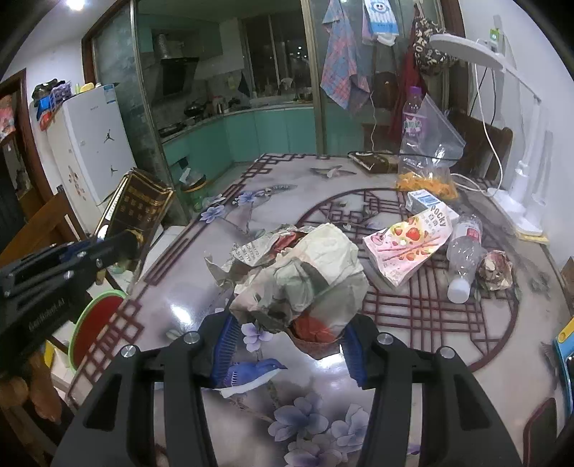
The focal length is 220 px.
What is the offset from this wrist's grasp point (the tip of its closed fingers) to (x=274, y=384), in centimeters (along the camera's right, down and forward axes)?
(-1.5, 11.1, 6.7)

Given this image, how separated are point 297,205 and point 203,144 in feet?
7.29

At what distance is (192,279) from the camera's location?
324 millimetres

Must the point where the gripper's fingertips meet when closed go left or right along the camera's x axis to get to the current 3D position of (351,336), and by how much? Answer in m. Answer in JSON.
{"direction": "right", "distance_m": 0.026}

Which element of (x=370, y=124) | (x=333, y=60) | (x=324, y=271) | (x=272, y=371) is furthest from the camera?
(x=370, y=124)

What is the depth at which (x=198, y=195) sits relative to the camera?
191.1 cm

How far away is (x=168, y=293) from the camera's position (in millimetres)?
305

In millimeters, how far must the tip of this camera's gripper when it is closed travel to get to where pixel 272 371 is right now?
130

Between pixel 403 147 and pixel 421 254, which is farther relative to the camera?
pixel 403 147

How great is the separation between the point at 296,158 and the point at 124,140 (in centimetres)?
148.3

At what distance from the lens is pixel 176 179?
187.1cm

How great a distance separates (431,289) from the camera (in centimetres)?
25.8

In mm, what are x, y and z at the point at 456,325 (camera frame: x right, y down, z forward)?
(218, 107, 207)

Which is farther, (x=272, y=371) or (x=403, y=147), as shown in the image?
(x=403, y=147)

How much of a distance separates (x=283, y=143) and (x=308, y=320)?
2743 millimetres

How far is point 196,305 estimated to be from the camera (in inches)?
11.17

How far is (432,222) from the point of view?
0.28 meters

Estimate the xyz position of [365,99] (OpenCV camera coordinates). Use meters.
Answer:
(0.382, -0.696, 0.866)

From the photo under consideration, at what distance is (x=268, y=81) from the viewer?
98.39 inches

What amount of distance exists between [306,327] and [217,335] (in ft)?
0.12

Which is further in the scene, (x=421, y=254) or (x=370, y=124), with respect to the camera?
(x=370, y=124)

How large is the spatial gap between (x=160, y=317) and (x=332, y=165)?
0.57 m

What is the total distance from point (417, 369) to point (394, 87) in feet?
3.64

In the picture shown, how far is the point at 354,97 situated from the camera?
0.84 metres

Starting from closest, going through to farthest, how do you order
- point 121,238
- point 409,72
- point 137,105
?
1. point 121,238
2. point 409,72
3. point 137,105

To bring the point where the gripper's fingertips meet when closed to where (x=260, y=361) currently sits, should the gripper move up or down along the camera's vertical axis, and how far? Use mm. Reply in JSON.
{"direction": "down", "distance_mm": 95}

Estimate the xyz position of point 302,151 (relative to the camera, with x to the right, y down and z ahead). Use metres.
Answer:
(0.184, -1.114, 2.548)
